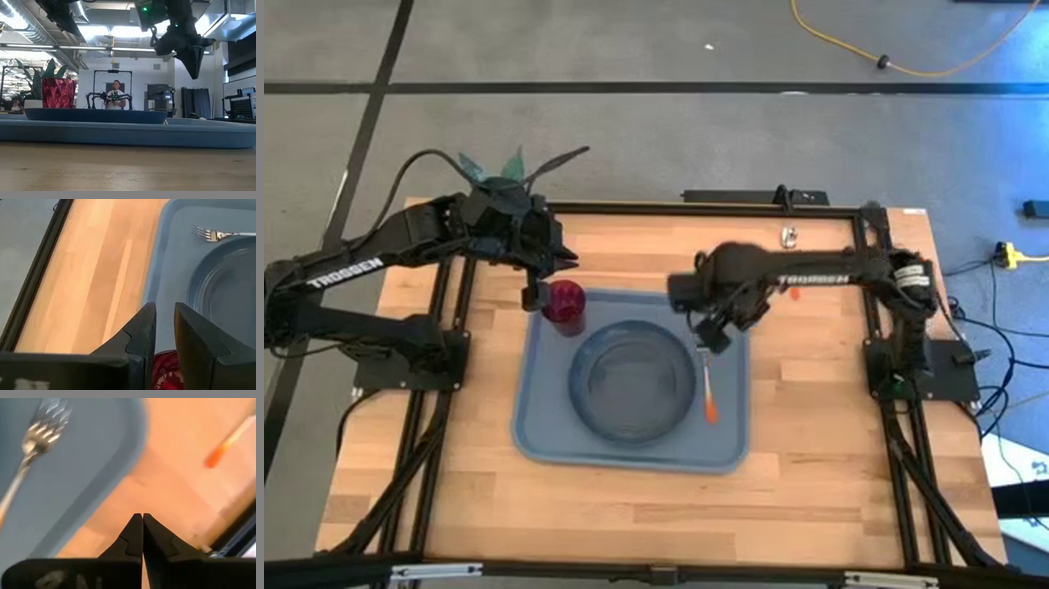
<question>Please tell me how far I should go up or down in the gripper frame to center on the cup at pixel (158,376).</question>
<answer>down by 0.121 meters</answer>
